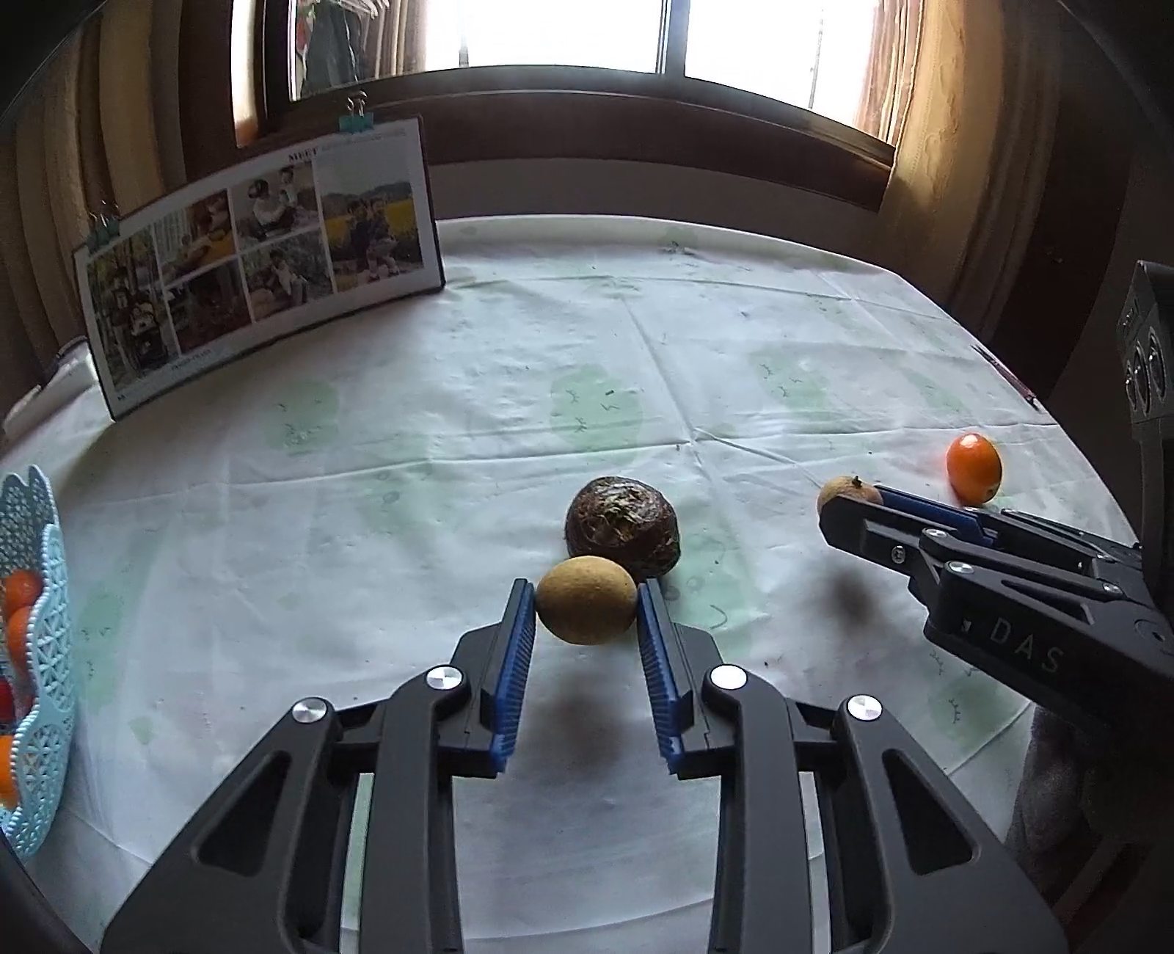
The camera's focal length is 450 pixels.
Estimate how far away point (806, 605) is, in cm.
14.7
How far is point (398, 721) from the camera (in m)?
0.063
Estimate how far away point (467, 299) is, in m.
0.292
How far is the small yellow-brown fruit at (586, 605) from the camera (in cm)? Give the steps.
True size ~ 2.4 cm
Endpoints: (586, 555), (586, 645)
Size in the image = 645 - 555 = 90 px
Depth = focal length * true size / size in the image = 450 * 2.4 / 90 = 12.0 cm
